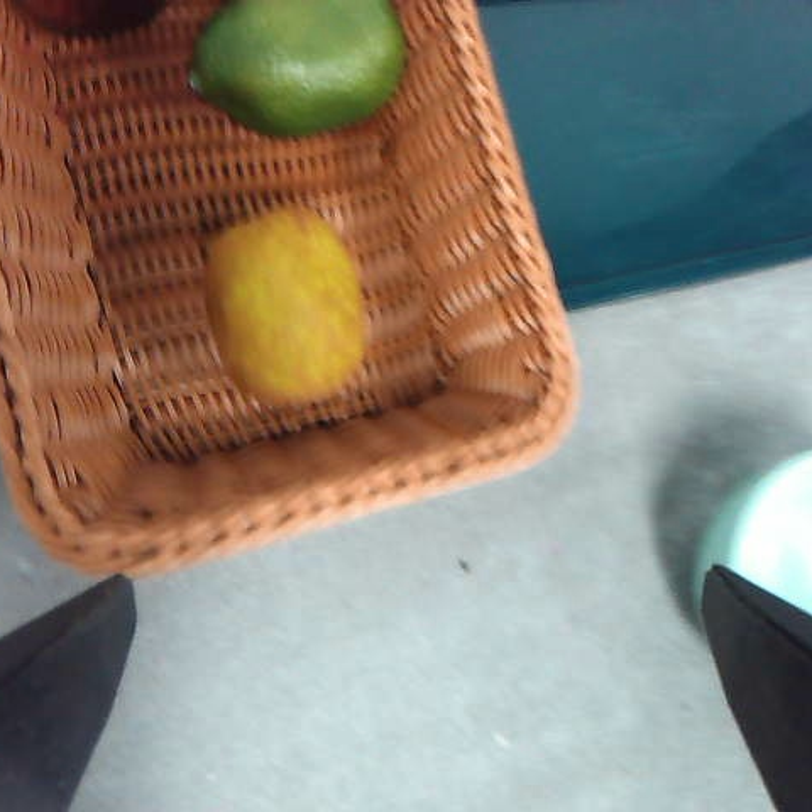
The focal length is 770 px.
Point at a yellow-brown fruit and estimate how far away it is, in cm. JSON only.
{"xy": [286, 305], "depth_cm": 26.8}
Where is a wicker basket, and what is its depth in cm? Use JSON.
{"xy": [501, 320], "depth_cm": 29.7}
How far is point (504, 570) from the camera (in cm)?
33.3
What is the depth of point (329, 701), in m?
0.306
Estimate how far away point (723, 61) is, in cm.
40.4
